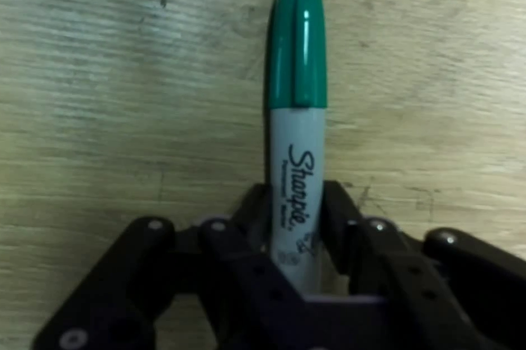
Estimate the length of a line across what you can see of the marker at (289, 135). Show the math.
Real span ≈ 2.0 cm
Endpoints: (270, 135), (324, 136)
Span in the image = sqrt((324 - 270)^2 + (136 - 135)^2) = 54 px
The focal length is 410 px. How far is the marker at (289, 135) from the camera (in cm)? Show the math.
Distance = focal length * real span / span in the image = 410 * 2.0 / 54 = 15.2 cm
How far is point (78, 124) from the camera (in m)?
0.159
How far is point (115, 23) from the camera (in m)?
0.160
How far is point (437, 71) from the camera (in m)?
0.187
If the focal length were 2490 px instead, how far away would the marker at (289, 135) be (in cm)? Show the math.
Distance = focal length * real span / span in the image = 2490 * 2.0 / 54 = 92.2 cm
